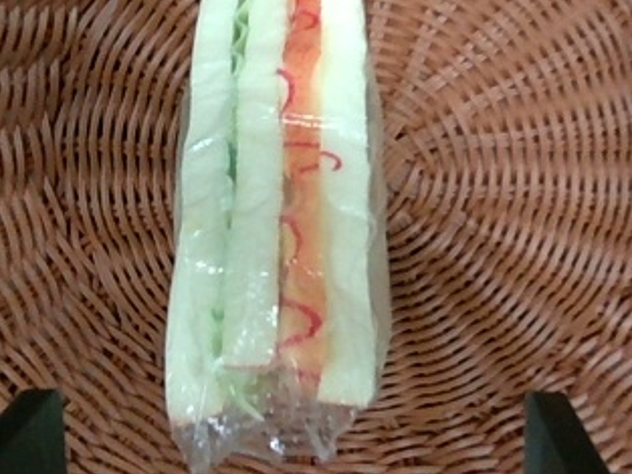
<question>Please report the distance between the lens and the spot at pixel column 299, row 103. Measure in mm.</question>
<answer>201 millimeters</answer>
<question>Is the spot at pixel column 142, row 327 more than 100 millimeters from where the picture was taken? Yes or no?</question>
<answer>yes</answer>
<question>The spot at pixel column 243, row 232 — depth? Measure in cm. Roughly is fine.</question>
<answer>19 centimeters</answer>
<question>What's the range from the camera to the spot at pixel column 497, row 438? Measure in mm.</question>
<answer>298 millimeters</answer>
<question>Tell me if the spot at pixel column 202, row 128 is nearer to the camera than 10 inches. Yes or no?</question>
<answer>yes</answer>
